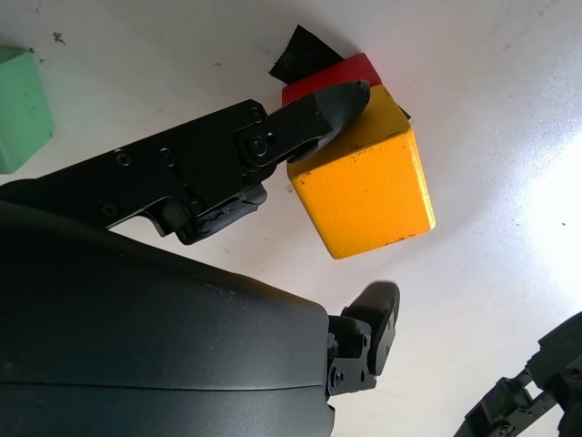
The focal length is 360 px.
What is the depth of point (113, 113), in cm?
21.0
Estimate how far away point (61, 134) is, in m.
0.216
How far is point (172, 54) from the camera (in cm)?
19.1
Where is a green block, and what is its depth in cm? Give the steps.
Pixel: (18, 109)
Edges: (27, 50), (27, 160)
Size in the image = 160 - 50 = 110 px
True size ~ 5.6 cm
Depth = focal length * true size / size in the image = 360 * 5.6 / 110 = 18.3 cm
